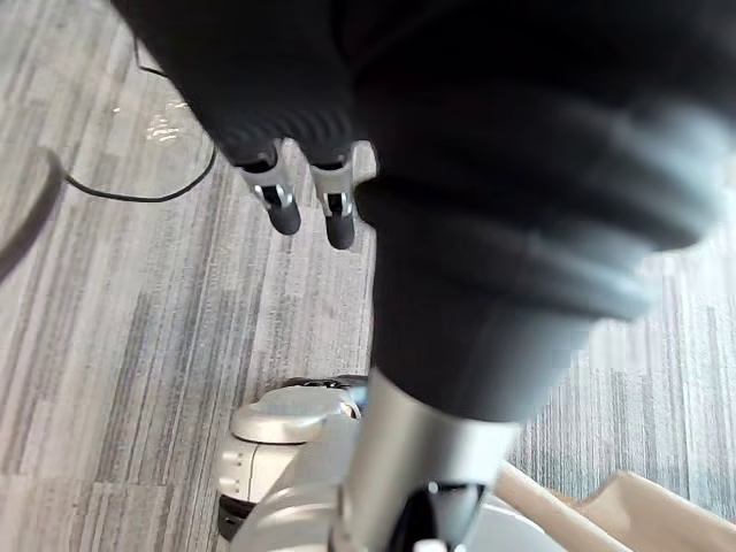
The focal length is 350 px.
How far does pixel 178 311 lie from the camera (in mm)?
543

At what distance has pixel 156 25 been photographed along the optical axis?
0.198 feet

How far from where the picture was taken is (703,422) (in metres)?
0.77

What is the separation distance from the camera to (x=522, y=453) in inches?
25.85

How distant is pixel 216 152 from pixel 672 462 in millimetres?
1097

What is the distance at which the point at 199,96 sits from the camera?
0.08 metres

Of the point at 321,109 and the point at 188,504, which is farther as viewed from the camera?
the point at 188,504

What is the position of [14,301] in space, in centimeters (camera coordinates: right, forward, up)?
(-52.1, 49.5, -2.1)

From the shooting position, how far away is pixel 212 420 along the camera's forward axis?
0.52m

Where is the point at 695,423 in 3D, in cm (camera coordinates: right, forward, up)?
(70.1, 76.7, -30.2)

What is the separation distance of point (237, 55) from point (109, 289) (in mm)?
600

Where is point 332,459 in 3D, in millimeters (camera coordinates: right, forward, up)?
(-26, 201, -99)

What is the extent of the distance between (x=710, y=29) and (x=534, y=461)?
0.76m

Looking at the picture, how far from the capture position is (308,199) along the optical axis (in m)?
0.63

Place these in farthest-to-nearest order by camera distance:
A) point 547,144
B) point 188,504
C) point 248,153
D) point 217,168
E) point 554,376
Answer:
point 217,168 > point 188,504 > point 248,153 > point 554,376 > point 547,144

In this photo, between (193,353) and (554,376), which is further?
(193,353)

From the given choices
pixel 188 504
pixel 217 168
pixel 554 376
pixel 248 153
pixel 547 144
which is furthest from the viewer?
pixel 217 168

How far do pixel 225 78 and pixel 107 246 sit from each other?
0.61 m

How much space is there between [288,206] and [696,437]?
40.01 inches

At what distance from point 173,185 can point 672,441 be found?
3.626 ft

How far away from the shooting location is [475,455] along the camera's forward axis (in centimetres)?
8.5

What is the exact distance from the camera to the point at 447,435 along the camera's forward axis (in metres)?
0.08

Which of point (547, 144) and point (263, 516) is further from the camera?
point (263, 516)
